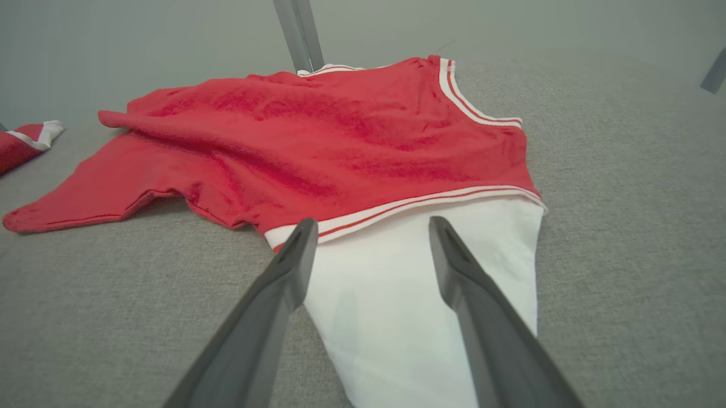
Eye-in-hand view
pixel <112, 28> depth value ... 578 millimeters
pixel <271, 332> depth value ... 68 millimeters
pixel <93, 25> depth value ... 573 millimeters
